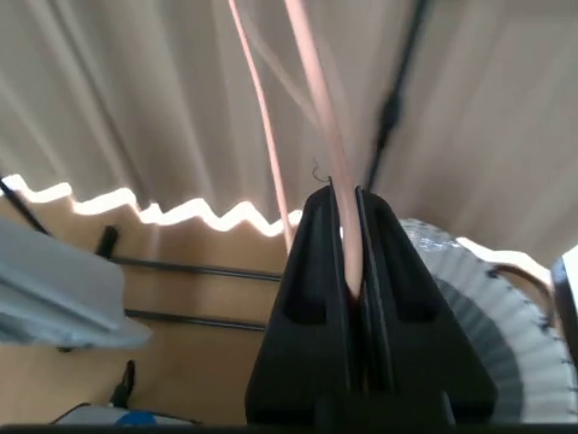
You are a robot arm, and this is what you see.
### What's the distance to the surface at <275, 50> from the camera position, in cm? Digits only.
72.1

### how far away is the surface at <436, 181> from the camera in this shot
Use cm. Digits only.
102.5

### Estimate the distance from the camera to the surface at <572, 222>. Use cm. Digits only.
105.2

### Farther one, the surface at <110, 382> or the surface at <550, 367>?
surface at <110, 382>

### From where the camera sits, does the surface at <532, 60> lie nearer than the surface at <577, 338>? Yes or no?
Yes.

